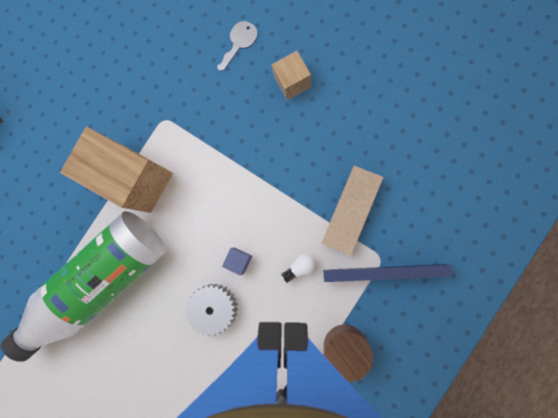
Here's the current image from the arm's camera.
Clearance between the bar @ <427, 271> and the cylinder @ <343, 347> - 0.042 metres
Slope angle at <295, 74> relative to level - 0°
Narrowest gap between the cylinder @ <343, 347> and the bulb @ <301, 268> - 0.056 metres
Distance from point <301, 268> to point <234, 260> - 0.064 metres
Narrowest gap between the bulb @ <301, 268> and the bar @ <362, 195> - 0.016 metres
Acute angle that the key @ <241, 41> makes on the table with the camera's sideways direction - 55°
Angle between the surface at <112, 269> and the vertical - 60°
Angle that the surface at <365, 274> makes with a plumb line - 90°
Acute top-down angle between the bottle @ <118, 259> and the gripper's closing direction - 43°
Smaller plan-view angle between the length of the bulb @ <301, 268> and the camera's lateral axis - 34°
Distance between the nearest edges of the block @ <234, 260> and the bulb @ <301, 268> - 0.033 metres
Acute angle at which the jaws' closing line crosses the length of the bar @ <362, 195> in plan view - 68°
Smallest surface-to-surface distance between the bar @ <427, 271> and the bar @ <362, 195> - 0.012 metres
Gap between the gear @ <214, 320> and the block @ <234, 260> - 0.019 metres
